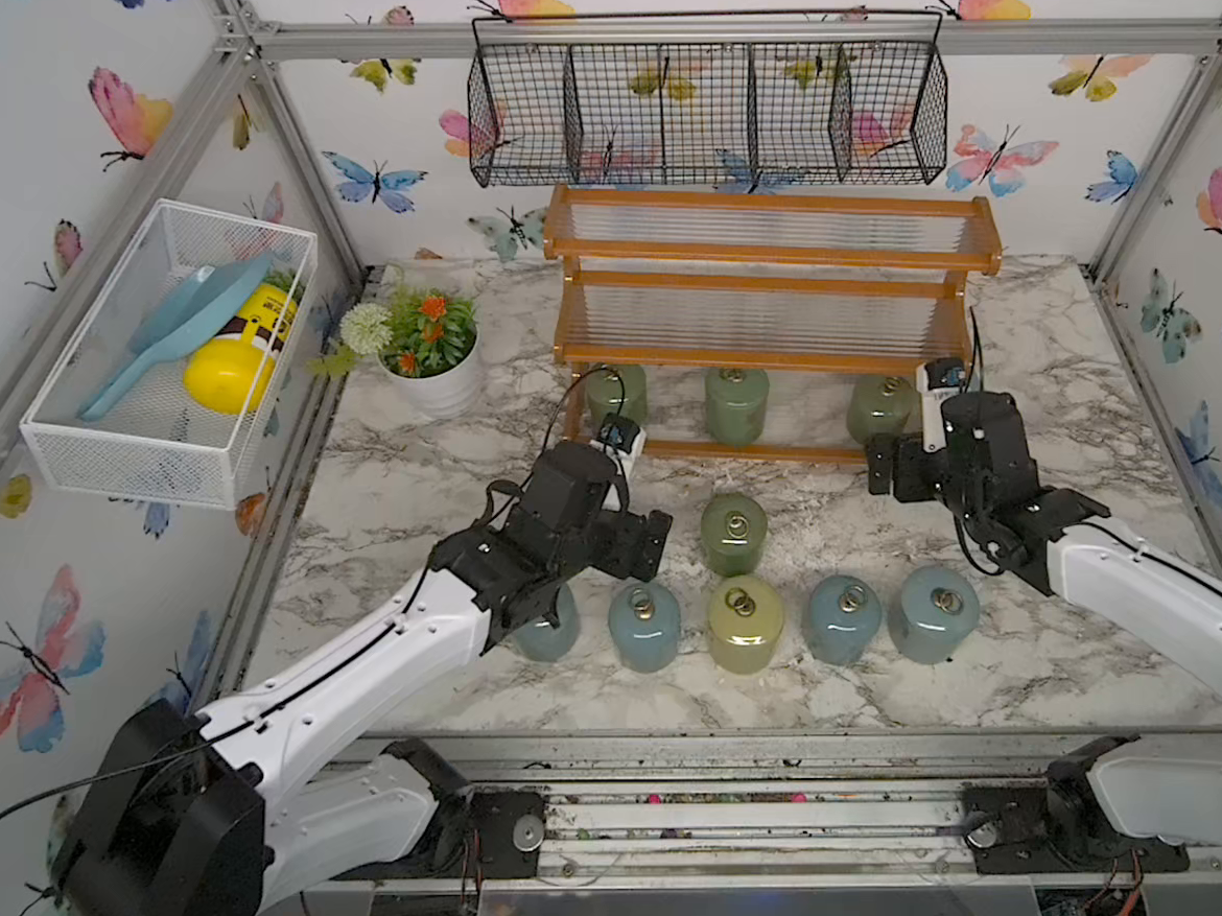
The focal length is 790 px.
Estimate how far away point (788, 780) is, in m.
0.80
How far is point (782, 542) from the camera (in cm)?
95.0
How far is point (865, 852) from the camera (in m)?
0.75
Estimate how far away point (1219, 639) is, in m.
0.48
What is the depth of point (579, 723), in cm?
82.4
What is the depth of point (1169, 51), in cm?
98.7
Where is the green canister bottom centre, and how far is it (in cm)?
(738, 396), 97.0 cm
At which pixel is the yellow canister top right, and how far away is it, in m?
(746, 616), 0.801 m
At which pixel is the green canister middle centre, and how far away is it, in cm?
(732, 526), 86.4 cm
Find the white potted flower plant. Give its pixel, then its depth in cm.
(425, 345), 96.6 cm
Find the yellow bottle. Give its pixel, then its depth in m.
(228, 375), 0.711 m
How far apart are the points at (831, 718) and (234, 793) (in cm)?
58.9
